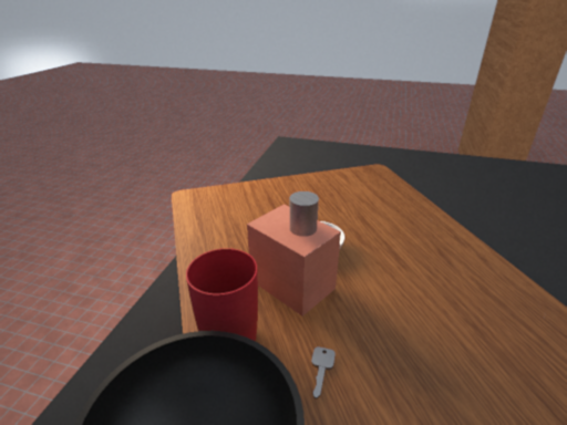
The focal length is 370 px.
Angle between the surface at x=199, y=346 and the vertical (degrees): 9°
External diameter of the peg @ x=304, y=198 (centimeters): 2.8cm
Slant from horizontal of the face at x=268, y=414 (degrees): 44°
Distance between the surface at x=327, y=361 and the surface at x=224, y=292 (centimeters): 11.5cm
